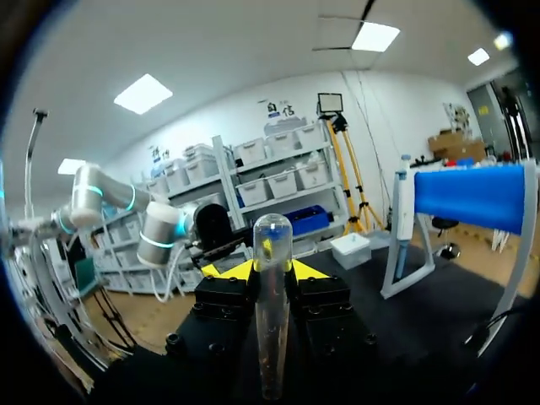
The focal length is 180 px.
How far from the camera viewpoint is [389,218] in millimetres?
2202

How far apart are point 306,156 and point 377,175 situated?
1107mm

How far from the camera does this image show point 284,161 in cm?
229.4

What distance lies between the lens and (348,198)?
1.656 meters

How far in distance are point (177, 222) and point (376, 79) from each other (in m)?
3.384

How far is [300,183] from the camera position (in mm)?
1819

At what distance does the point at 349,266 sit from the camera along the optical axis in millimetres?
493

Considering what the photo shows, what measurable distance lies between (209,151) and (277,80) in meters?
1.483

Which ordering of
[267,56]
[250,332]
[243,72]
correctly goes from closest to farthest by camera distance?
[250,332] → [267,56] → [243,72]

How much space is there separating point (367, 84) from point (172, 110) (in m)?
3.129

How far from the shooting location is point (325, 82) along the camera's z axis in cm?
223.4

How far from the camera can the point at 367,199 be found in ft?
7.448

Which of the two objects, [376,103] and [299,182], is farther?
[376,103]

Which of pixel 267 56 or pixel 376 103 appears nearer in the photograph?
pixel 267 56

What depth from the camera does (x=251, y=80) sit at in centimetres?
215.1

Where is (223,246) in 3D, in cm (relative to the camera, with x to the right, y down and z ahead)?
(-9.8, 9.6, 32.7)

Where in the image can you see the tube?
(272,321)

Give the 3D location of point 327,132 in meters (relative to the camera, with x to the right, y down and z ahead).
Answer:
(0.562, -0.668, 1.709)
